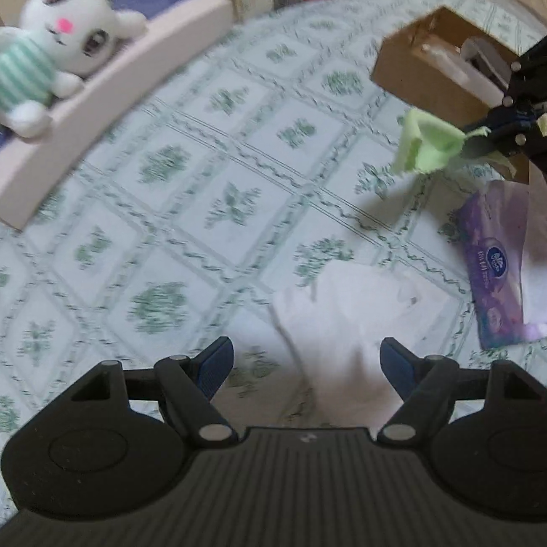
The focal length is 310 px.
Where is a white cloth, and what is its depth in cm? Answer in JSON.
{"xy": [335, 322], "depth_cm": 23.1}
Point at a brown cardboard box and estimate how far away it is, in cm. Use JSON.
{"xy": [403, 71], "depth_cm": 27.6}
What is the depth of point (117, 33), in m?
0.20
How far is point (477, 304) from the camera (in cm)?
24.3
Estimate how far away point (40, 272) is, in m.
0.21
